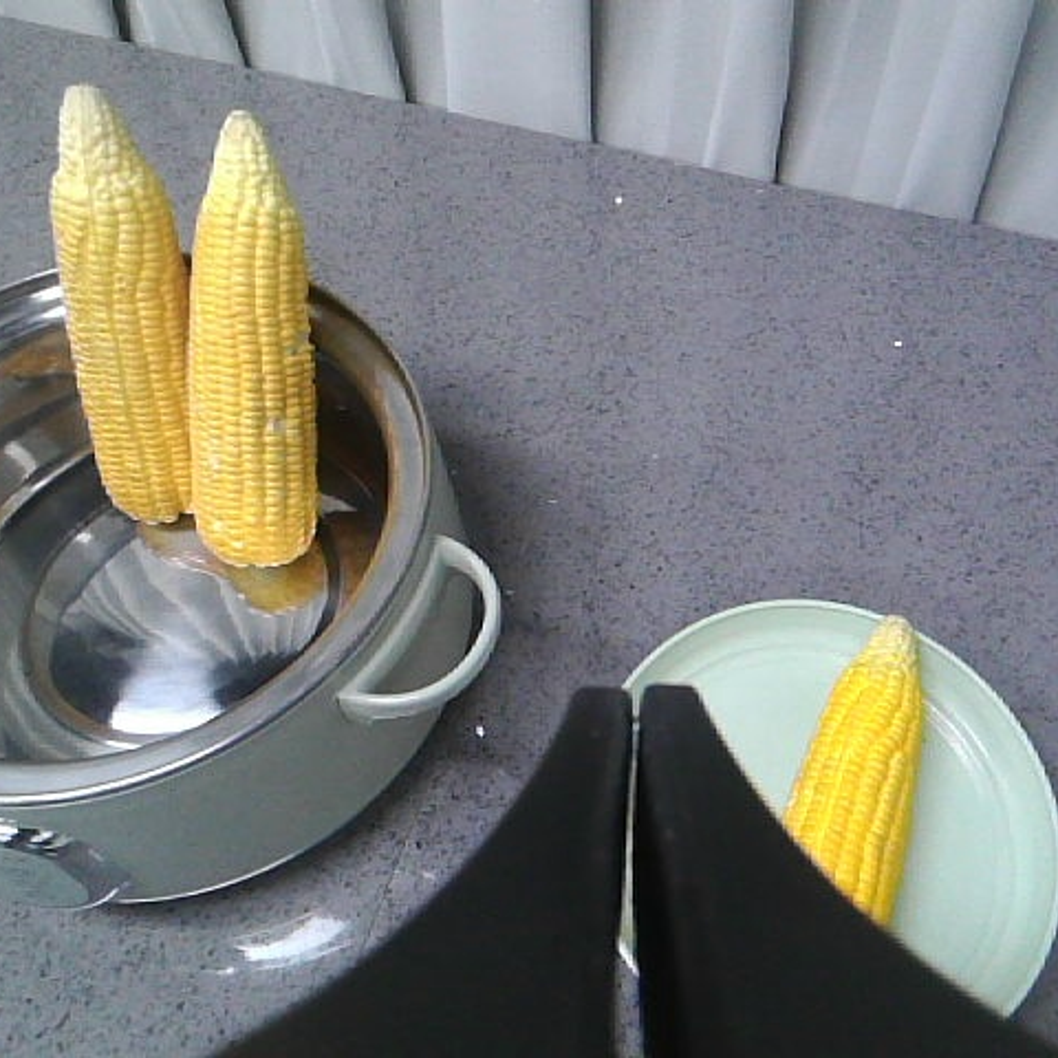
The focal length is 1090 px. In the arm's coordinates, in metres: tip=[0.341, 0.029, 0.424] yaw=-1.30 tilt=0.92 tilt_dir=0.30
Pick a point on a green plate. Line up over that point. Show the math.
Green plate: at (984, 871)
Going straight down, the gripper lands at: (639, 1050)
Gap right in the image ≈ 0.138 m
Gap up in the image ≈ 0.063 m
Image right, in the arm's axes = (cos(yaw), sin(yaw)) = (cos(-1.30), sin(-1.30)) = (0.267, -0.964)
Image up, in the arm's axes = (-sin(yaw), cos(yaw)) = (0.964, 0.267)
Move = gap right × image right + gap up × image up = 0.138 × (0.267, -0.964) + 0.063 × (0.964, 0.267) = (0.098, -0.116) m
Target = tip + move = (0.341, 0.029) + (0.098, -0.116) = (0.439, -0.087) m
Length of the move = √(0.098² + (-0.116)²) = 0.152 m
Already lined up (within 0.02 m)? 0.152 ≥ 0.02, so no
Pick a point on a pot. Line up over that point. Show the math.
Pot: at (250, 704)
Going straight down, the gripper lands at: (639, 1050)
Gap right in the image ≈ -0.127 m
Gap up in the image ≈ 0.090 m
Image right, in the arm's axes = (cos(yaw), sin(yaw)) = (cos(-1.30), sin(-1.30)) = (0.267, -0.964)
Image up, in the arm's axes = (-sin(yaw), cos(yaw)) = (0.964, 0.267)
Move = gap right × image right + gap up × image up = -0.127 × (0.267, -0.964) + 0.090 × (0.964, 0.267) = (0.053, 0.146) m
Target = tip + move = (0.341, 0.029) + (0.053, 0.146) = (0.394, 0.175) m
Length of the move = √(0.053² + 0.146²) = 0.155 m
Already lined up (within 0.02 m)? 0.155 ≥ 0.02, so no
